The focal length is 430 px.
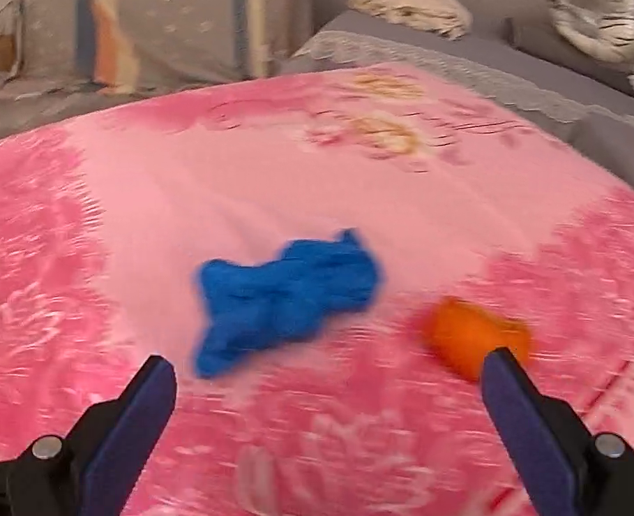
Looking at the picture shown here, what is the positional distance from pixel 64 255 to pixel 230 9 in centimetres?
176.4

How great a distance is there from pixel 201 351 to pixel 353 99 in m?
0.380

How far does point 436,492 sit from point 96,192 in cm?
30.6

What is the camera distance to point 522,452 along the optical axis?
0.081 m

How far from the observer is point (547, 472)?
0.229 ft

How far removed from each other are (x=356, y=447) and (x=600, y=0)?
2243 mm

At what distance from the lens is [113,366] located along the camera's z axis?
0.198 meters

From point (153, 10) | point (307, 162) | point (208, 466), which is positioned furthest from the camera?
point (153, 10)

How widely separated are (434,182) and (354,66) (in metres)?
1.061

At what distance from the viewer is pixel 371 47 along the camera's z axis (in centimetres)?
125.5

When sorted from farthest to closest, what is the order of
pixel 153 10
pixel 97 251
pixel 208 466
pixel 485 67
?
1. pixel 153 10
2. pixel 485 67
3. pixel 97 251
4. pixel 208 466

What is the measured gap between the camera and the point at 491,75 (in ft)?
4.056

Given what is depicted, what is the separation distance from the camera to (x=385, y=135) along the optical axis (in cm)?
41.7

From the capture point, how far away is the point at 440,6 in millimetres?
1516

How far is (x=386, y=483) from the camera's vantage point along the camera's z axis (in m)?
0.173

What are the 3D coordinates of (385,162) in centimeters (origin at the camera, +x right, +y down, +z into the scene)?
(6.2, -8.6, 37.8)

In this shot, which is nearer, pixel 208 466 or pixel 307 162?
pixel 208 466

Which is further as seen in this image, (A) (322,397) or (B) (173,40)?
(B) (173,40)

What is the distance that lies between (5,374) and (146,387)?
0.155 metres

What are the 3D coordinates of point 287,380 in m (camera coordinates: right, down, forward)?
(-0.015, 0.062, 0.211)

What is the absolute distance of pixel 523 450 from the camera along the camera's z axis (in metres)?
0.081

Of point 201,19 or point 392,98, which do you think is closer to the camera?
point 392,98

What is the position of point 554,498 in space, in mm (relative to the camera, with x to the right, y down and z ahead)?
(46, 47, 65)
